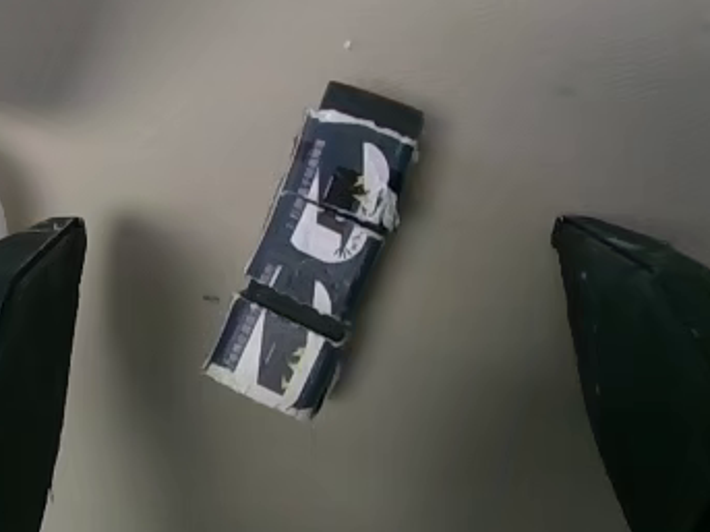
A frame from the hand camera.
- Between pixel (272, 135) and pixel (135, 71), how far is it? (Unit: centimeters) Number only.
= 2.5
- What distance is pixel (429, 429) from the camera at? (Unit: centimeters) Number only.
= 12.1
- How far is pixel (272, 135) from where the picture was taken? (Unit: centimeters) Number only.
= 12.6
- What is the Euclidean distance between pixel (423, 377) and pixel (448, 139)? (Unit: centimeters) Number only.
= 3.6
